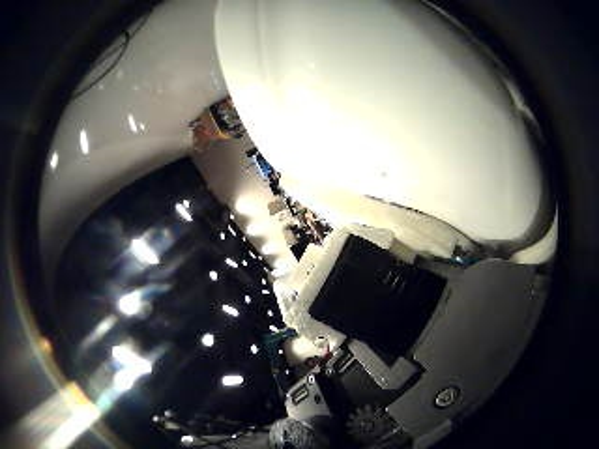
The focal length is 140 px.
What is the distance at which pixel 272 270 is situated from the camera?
7242 millimetres

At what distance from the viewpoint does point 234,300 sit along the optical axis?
379.7 centimetres

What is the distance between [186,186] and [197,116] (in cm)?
315.9

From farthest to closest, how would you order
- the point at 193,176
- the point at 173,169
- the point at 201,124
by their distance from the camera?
1. the point at 193,176
2. the point at 173,169
3. the point at 201,124

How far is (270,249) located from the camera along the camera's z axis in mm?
6850

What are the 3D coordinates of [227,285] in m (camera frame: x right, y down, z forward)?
(-2.158, 1.937, 3.836)

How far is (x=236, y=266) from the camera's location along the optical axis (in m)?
4.682

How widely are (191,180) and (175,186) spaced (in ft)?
3.035

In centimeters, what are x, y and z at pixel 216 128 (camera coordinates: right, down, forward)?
(-115.9, -132.8, 159.4)

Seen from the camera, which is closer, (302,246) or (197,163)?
(302,246)

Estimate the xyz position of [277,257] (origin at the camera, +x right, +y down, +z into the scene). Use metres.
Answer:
(-1.011, 1.769, 6.944)

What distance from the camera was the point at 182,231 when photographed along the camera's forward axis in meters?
3.068

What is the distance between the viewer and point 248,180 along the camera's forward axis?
201.19 inches

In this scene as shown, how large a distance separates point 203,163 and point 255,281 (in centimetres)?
501.7

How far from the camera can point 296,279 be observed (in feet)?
1.399

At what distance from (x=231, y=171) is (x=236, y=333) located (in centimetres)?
533.7

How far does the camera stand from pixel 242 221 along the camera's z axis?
5973 mm

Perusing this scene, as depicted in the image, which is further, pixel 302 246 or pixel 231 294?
pixel 231 294

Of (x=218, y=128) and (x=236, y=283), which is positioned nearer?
(x=218, y=128)

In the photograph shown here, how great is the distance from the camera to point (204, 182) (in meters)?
4.793

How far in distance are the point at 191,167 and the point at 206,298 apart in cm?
450.2

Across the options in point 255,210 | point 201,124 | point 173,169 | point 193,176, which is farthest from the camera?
point 255,210

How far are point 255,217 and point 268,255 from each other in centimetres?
214.5
